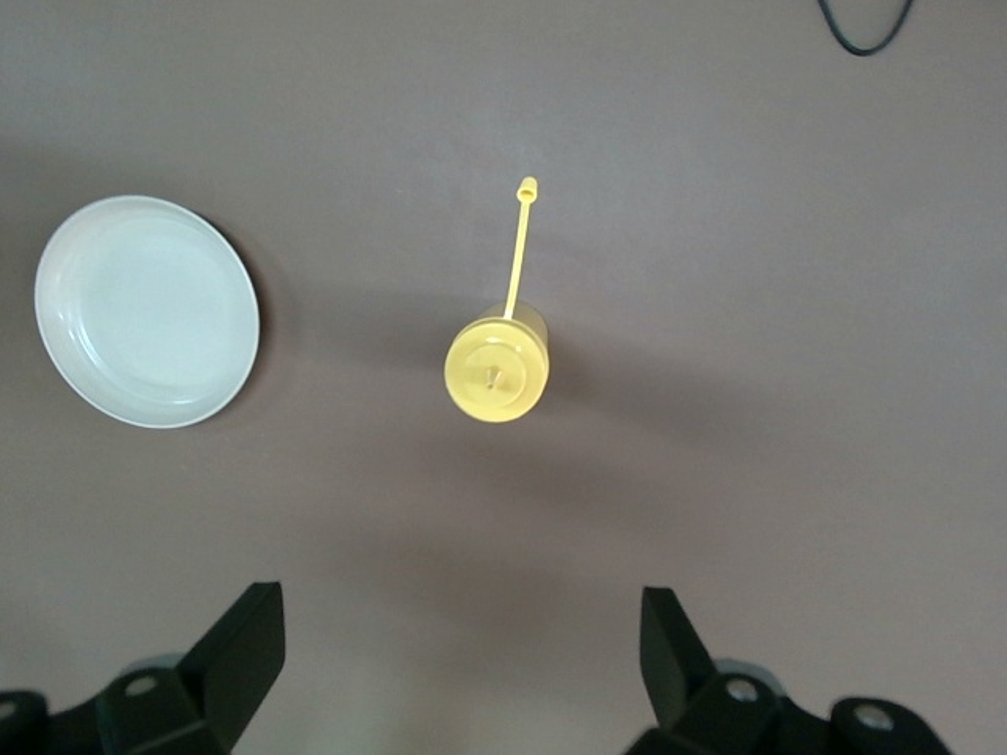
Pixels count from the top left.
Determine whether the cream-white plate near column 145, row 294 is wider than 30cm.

no

